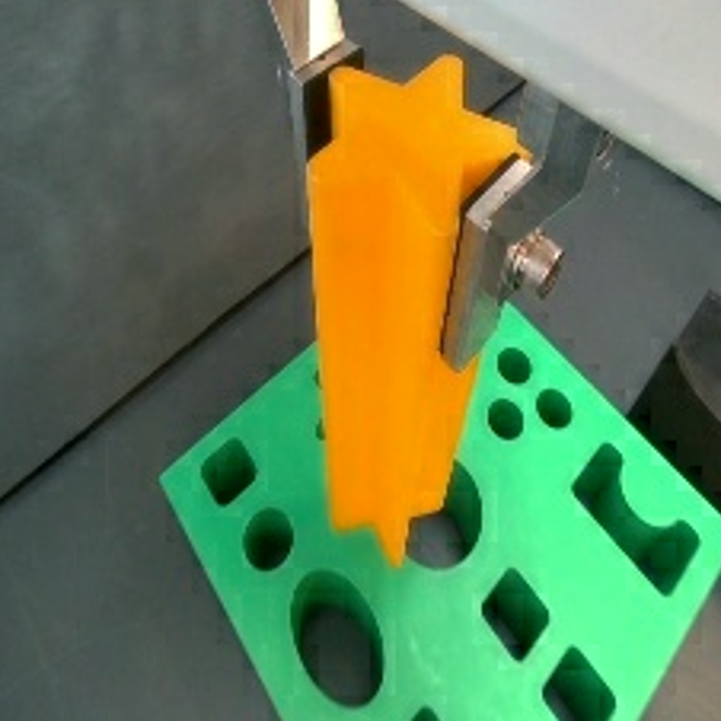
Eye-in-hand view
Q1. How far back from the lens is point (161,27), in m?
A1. 0.354 meters

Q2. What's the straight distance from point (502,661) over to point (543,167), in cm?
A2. 19.9 centimeters

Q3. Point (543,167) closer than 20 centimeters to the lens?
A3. Yes

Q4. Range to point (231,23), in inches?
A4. 14.9 inches

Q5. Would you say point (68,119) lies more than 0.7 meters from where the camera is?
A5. No

